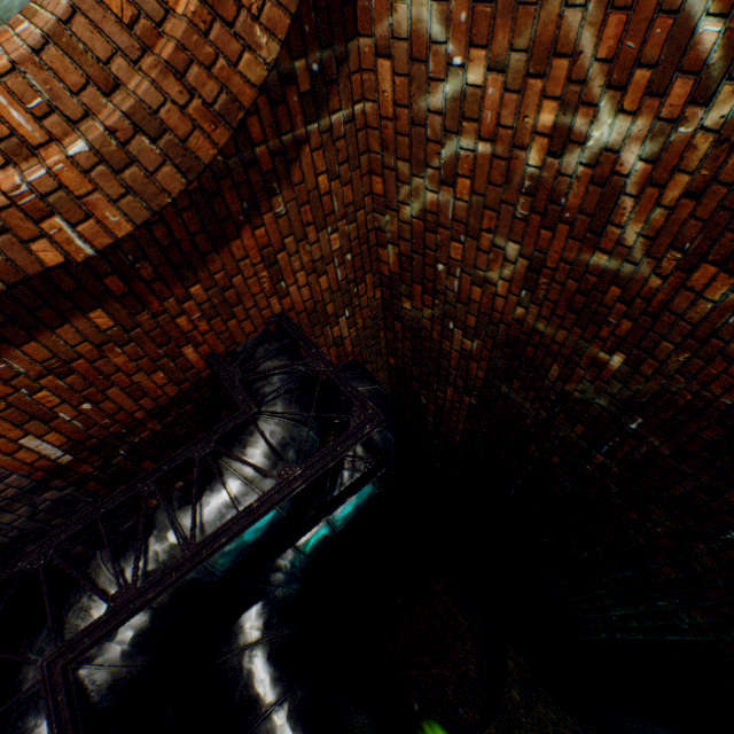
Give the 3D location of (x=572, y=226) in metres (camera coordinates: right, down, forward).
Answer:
(1.13, -0.77, 2.02)

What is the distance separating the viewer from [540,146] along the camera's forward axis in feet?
6.16

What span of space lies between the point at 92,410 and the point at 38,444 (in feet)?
1.21

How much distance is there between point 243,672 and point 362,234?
336cm

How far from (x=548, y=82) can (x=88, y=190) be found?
217 centimetres

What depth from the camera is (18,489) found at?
8.27ft

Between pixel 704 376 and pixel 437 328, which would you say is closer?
pixel 704 376

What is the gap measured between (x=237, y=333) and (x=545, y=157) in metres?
2.32

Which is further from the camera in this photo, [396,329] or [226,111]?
[396,329]

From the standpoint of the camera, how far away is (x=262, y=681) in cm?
249

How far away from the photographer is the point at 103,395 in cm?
249

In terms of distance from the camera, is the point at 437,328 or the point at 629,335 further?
the point at 437,328

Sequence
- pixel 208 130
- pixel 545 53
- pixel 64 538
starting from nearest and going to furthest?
pixel 545 53, pixel 208 130, pixel 64 538

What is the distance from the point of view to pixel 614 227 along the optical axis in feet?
6.12

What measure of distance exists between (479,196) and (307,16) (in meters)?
1.32

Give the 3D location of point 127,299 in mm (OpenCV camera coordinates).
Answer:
(-1439, -404, 2209)

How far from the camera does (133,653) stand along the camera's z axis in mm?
1970

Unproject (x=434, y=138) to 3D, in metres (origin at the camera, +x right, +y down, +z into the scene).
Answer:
(0.41, -1.39, 2.23)

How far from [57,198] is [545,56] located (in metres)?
2.26

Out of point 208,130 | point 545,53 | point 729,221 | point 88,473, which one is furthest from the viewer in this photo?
point 88,473

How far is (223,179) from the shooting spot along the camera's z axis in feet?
6.99

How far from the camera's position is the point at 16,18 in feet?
5.79

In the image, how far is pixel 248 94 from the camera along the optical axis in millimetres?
1835
